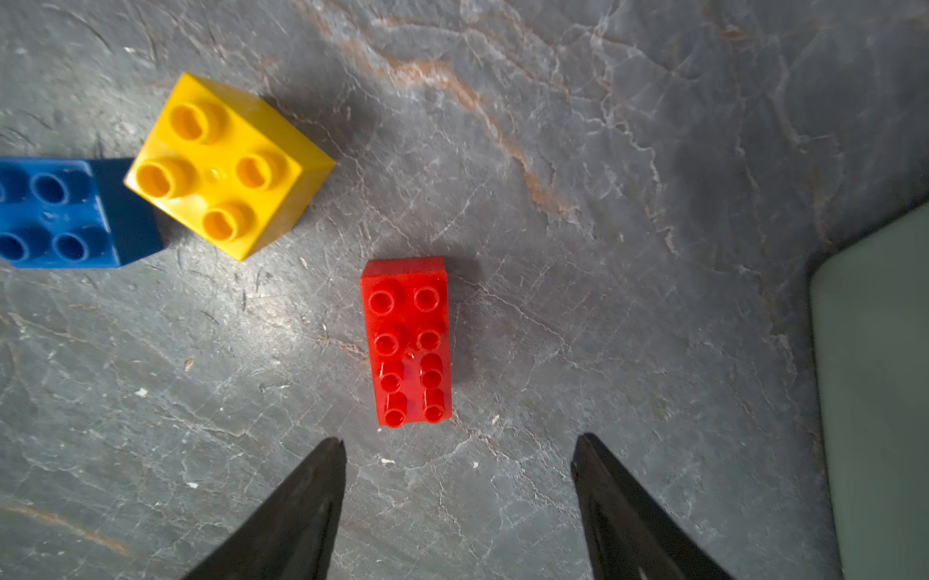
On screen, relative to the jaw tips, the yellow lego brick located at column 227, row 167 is higher.
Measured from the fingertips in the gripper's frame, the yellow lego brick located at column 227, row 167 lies 2.3 inches left, 2.9 inches up and 0.9 inches forward.
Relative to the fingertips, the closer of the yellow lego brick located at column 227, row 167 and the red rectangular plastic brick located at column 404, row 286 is the red rectangular plastic brick.
